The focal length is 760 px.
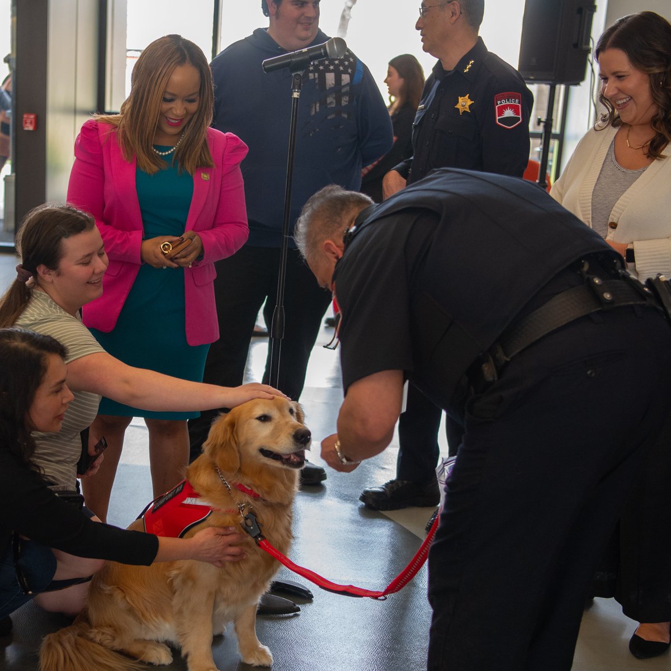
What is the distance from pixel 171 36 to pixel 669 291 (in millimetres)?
1682

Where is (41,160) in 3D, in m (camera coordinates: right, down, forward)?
(-2.99, -1.78, 7.77)

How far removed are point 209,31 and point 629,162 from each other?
24.2 ft

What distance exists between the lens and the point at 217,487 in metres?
1.95

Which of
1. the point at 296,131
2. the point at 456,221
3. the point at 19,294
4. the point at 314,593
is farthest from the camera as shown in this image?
the point at 296,131

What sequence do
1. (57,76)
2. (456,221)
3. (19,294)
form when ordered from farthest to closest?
(57,76), (19,294), (456,221)

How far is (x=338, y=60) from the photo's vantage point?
3.03 meters

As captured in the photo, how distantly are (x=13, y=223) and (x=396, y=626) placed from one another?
7479 millimetres

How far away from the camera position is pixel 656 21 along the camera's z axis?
1971mm

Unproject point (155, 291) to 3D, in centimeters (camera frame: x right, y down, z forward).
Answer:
(-56, -14, 239)

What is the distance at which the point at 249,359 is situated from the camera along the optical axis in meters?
4.99

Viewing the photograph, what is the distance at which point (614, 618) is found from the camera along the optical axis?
232 cm

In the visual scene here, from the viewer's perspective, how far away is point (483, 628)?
52.6 inches

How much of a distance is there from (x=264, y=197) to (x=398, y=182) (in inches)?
21.2

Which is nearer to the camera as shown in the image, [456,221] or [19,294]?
[456,221]

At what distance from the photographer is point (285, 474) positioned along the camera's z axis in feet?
6.64

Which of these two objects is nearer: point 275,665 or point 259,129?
point 275,665

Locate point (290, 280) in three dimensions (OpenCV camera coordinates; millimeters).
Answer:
(-178, -216, 3025)

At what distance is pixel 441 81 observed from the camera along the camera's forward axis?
2836 millimetres

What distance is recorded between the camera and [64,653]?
1784mm

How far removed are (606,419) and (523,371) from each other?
165 mm

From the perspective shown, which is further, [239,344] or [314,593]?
[239,344]

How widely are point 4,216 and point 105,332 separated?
22.7ft
